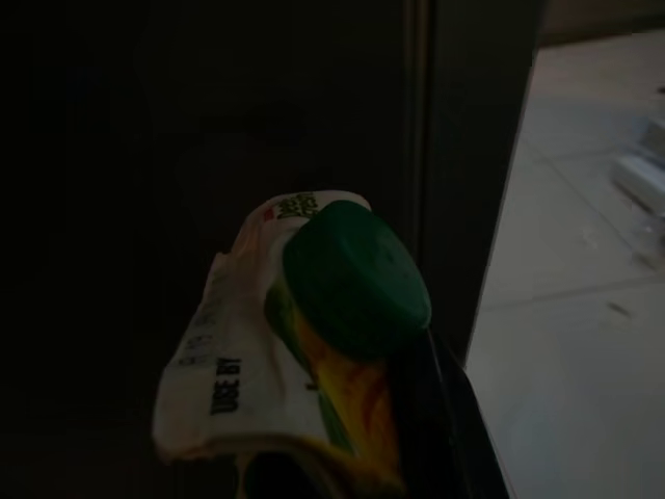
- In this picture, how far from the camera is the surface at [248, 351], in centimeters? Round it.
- 6 cm from the camera.
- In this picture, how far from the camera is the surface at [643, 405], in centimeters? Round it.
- 82 cm from the camera.
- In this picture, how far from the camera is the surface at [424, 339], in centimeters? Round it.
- 7 cm from the camera.
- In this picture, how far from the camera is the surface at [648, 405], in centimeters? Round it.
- 81 cm from the camera.
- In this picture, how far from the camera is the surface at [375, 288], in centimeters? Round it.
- 7 cm from the camera.
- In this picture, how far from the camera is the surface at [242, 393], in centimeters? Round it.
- 6 cm from the camera.
